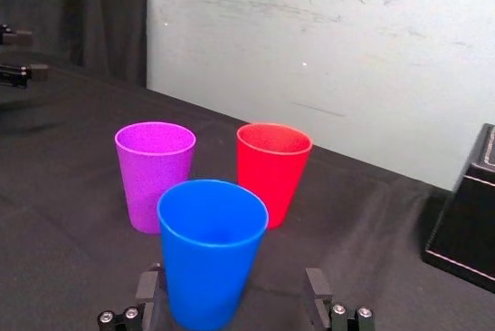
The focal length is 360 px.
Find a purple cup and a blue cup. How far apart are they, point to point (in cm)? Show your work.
Purple cup: pixel (144, 144), depth: about 31.5 cm
Blue cup: pixel (212, 220), depth: about 24.4 cm
Gap across the image: about 8.3 cm
Depth gap = 31.5 - 24.4 = 7.1 cm
Total distance = sqrt(gap across the image^2 + depth gap^2) = sqrt(8.3^2 + 7.1^2) = 10.9 cm
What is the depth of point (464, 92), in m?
0.617
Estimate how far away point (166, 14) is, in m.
0.935
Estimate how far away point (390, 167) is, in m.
0.735
